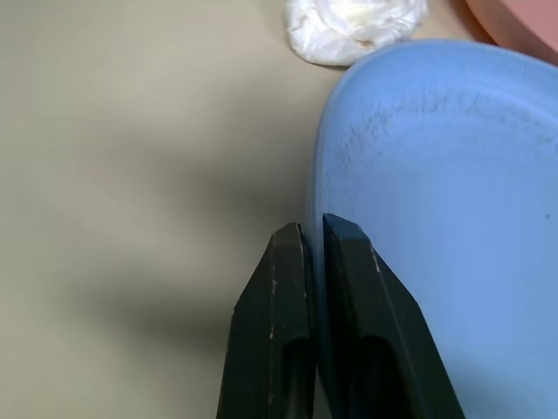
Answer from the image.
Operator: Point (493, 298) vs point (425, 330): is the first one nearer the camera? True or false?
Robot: false
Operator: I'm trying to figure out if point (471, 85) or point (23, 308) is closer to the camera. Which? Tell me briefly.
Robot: Going with point (23, 308).
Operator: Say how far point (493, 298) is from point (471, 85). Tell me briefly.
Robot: I get 9.1 centimeters.
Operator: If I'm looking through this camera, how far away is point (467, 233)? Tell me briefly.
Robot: About 12.8 centimeters from the camera.
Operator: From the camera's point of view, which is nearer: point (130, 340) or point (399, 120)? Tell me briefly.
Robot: Closer: point (130, 340)
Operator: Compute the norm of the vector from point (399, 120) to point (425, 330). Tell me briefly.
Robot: Best guess: 10.1 centimeters.
